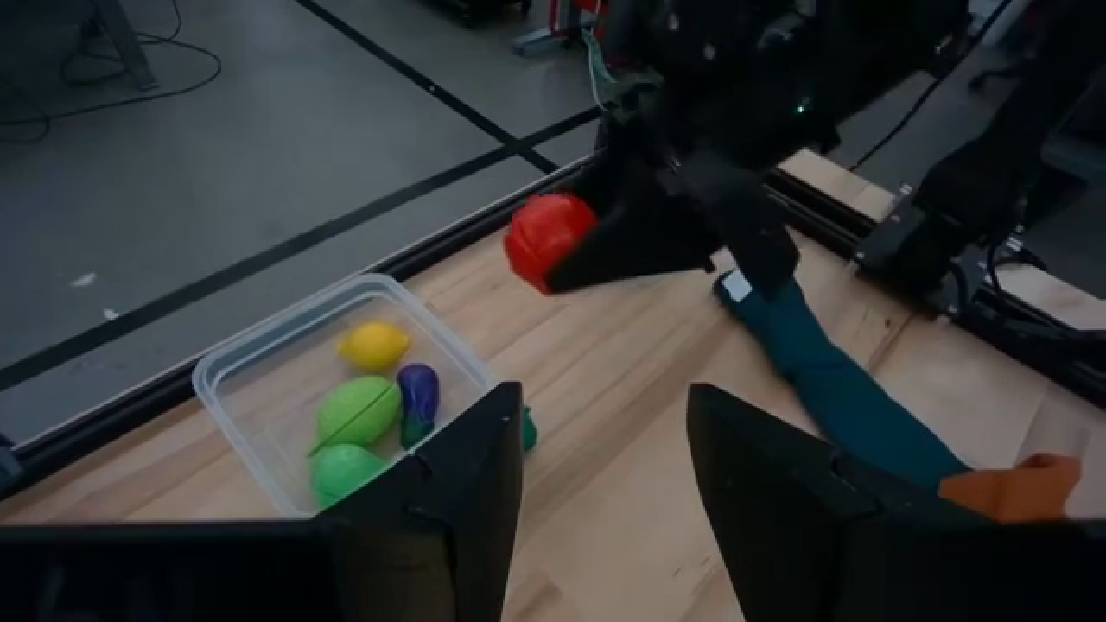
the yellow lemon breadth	46 millimeters
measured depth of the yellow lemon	473 millimeters
